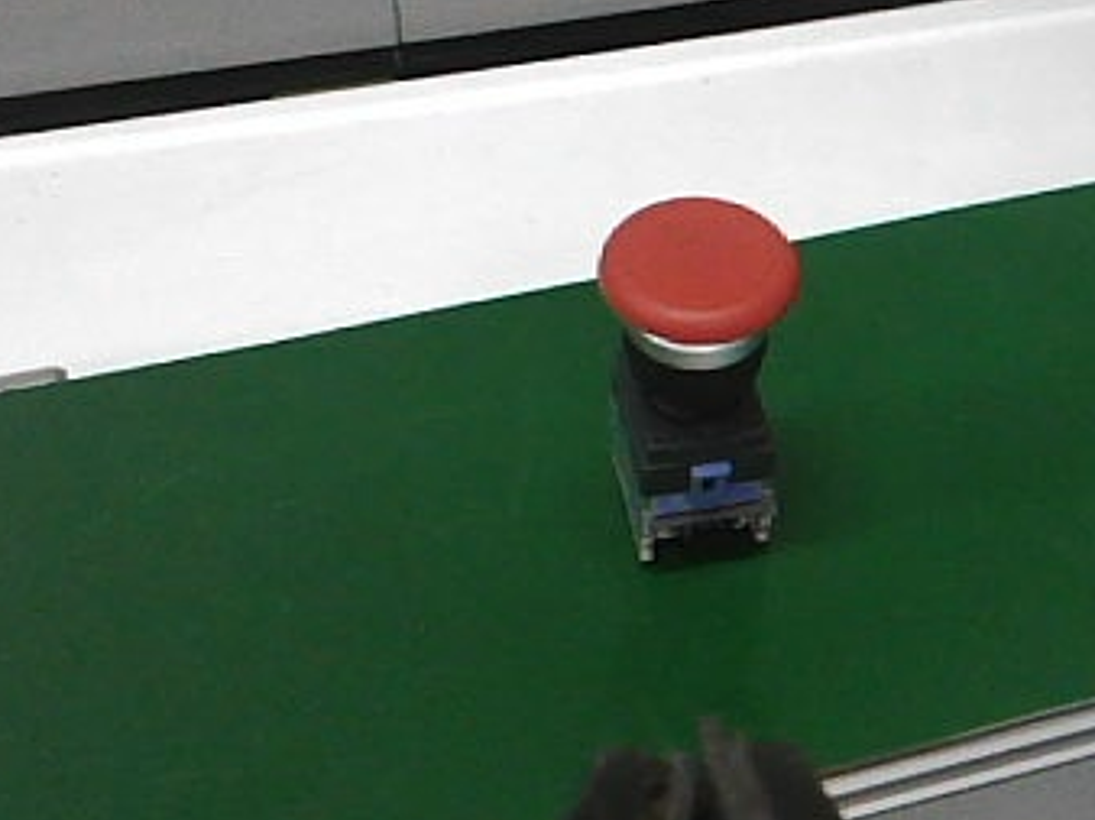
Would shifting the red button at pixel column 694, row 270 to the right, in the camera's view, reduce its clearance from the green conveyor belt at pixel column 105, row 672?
no
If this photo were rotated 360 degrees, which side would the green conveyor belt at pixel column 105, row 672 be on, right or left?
left
